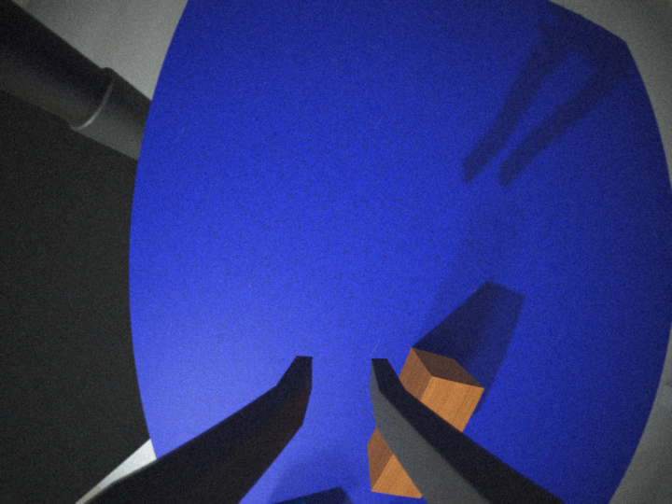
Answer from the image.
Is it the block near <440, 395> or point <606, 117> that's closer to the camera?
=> block near <440, 395>
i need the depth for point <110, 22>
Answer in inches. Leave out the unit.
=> 38.4
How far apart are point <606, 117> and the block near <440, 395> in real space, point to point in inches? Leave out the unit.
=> 14.8
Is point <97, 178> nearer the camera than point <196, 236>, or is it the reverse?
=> point <196, 236>
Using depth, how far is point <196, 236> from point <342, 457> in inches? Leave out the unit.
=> 9.5
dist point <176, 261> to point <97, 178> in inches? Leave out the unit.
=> 19.4
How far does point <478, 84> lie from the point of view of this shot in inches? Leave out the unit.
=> 8.9
